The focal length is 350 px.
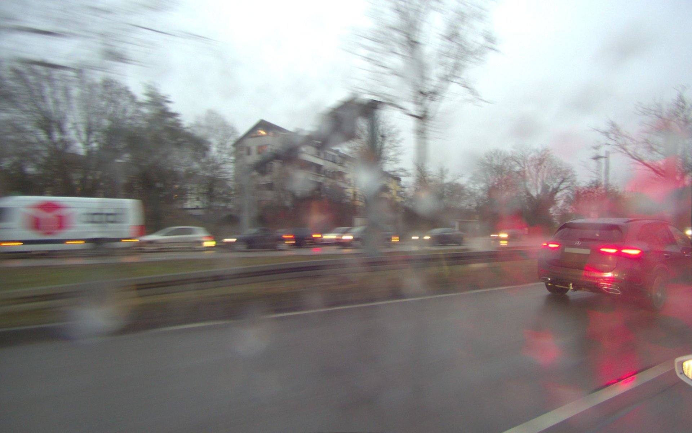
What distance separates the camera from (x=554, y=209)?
6.23 m

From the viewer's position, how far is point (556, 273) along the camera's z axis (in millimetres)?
6142

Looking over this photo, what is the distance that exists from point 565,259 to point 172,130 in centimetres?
3653

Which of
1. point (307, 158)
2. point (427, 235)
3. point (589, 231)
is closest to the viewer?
point (589, 231)

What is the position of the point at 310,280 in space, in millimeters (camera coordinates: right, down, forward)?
(-934, 1434, 8612)

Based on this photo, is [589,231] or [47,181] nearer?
[589,231]

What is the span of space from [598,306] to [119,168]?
36.4m

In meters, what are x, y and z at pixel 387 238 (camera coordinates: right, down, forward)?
(2.69, 1.30, 24.78)

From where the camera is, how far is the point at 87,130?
4825cm

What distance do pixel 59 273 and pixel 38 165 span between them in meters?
24.6

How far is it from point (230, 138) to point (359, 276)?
34.6m

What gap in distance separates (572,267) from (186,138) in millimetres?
35124

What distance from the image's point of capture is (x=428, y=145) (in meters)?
13.1

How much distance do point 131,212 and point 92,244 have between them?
82.4 inches

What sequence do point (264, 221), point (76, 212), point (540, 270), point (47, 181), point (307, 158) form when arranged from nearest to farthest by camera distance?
point (540, 270), point (76, 212), point (47, 181), point (264, 221), point (307, 158)

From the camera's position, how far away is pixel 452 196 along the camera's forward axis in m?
48.5

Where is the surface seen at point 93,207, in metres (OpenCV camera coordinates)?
(-11.74, -0.52, 16.36)

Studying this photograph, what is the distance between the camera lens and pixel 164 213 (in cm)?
3290

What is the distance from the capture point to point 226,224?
158 feet

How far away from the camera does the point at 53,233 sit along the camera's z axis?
1553 cm

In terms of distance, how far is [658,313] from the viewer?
6155 millimetres

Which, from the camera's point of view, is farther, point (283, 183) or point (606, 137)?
point (283, 183)

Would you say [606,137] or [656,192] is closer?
[656,192]
